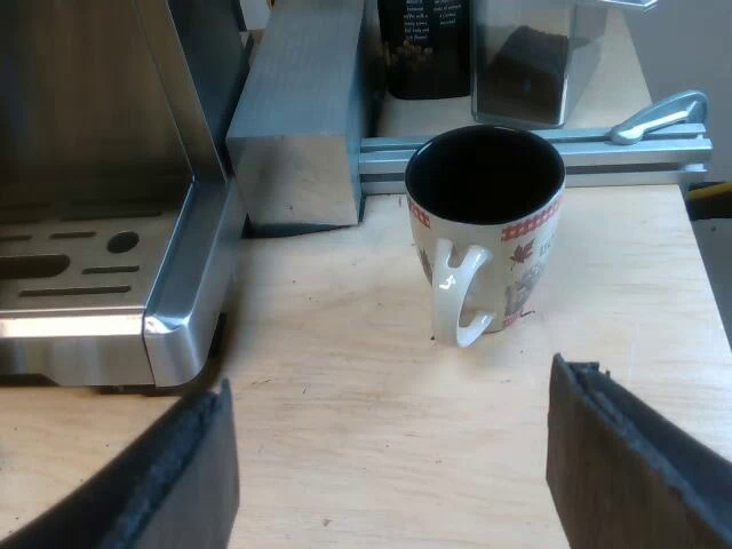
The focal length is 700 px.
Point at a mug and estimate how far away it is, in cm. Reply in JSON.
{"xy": [515, 263], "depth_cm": 36.0}
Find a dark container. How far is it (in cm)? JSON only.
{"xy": [423, 47], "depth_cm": 56.2}
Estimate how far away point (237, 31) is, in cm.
52.6
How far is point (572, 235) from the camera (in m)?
0.47
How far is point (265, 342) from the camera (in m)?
0.43
